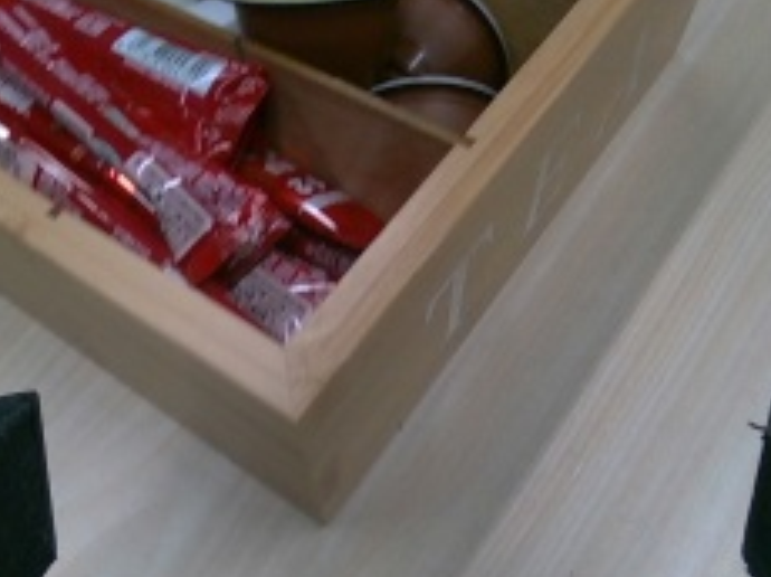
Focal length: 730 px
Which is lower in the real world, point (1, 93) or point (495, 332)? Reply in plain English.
It's point (495, 332).
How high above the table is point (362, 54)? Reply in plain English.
Its height is 7.0 centimeters.
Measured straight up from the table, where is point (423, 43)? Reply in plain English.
Its height is 5.7 centimeters.
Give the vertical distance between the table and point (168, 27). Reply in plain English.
Its height is 7.3 centimeters.
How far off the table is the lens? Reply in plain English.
The camera is at 20.6 centimeters.
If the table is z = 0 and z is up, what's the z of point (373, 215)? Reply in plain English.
It's 3.6 centimeters up.
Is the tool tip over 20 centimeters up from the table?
No
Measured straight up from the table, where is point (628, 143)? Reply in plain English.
It's 0.0 centimeters up.
